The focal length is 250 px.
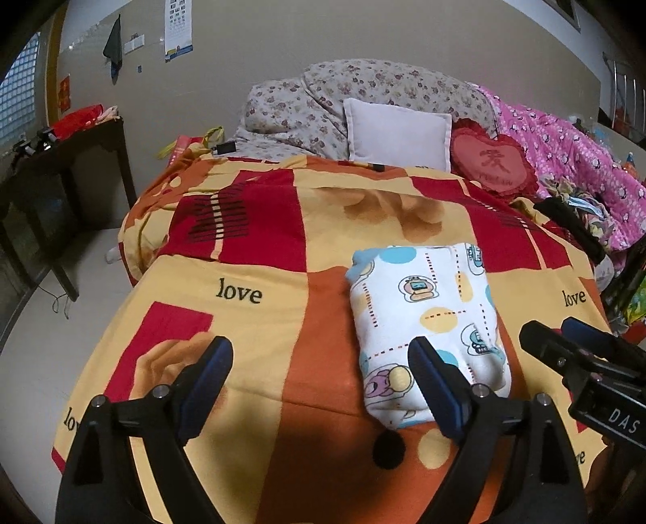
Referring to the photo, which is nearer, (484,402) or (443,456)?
(484,402)

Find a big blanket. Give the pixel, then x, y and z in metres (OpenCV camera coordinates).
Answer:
[259, 282], at (-0.071, 0.014, 0.281)

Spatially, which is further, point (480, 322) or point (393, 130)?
point (393, 130)

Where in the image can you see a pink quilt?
[565, 161]

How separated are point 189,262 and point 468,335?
12.95 inches

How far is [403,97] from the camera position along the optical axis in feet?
2.399

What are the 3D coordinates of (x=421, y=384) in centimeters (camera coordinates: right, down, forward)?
(4.4, 4.9, 9.3)

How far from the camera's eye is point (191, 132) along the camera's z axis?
1.102 metres

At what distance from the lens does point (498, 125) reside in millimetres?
735

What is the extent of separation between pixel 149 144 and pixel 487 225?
168.7cm

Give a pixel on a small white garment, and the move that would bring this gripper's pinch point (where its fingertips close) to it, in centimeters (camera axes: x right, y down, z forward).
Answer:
(428,323), offset (8.0, 0.4, 3.8)

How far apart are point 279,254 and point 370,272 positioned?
148mm

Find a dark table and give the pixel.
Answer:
(61, 161)

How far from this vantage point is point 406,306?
7.07 inches

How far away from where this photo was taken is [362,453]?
14.8cm

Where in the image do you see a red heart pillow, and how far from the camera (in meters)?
(491, 167), 0.689 meters

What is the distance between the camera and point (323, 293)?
0.890 ft

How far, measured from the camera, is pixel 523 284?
272 millimetres

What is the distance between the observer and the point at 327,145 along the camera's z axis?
78.6 cm

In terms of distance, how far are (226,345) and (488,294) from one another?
0.685ft

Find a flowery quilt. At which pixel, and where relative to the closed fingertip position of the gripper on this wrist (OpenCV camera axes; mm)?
(323, 101), offset (11, -664, 634)

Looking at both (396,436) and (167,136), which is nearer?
(396,436)

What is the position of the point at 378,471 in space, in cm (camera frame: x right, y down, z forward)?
(4.3, 15.0, 13.6)
